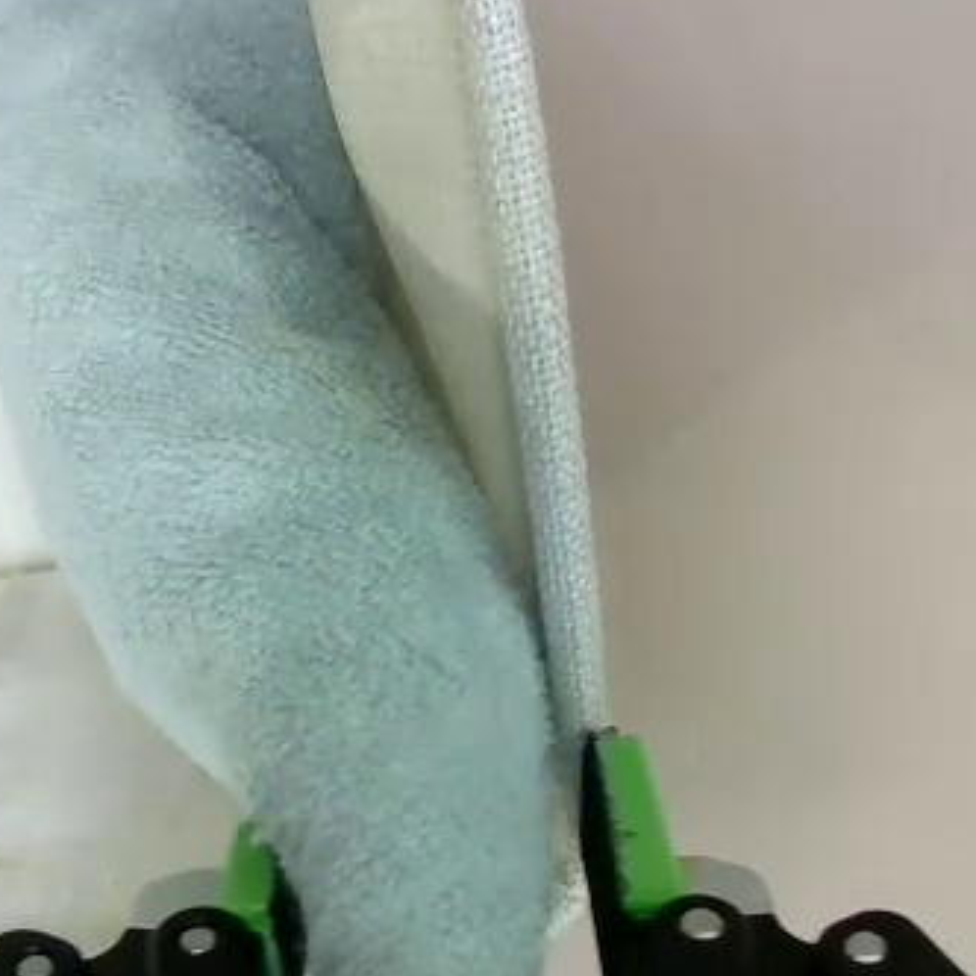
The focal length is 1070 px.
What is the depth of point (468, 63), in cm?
11.2
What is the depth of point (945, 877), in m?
0.382
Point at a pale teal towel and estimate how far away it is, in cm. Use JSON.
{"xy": [251, 539], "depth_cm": 13.4}
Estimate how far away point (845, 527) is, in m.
0.297
